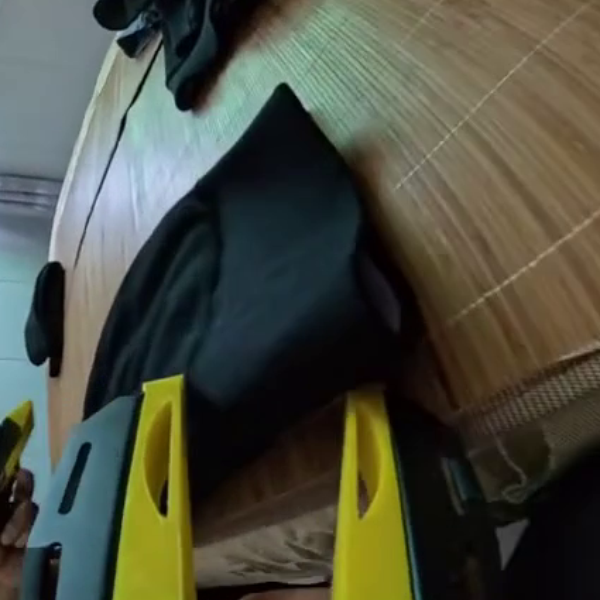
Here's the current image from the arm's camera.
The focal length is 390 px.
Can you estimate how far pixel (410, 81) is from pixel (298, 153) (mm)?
81 mm

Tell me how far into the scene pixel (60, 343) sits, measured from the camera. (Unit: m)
1.235 m

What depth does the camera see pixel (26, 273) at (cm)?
232.8 cm

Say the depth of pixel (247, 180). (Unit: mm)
277 mm

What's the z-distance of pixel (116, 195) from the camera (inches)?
30.2 in

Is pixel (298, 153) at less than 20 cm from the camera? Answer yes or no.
no

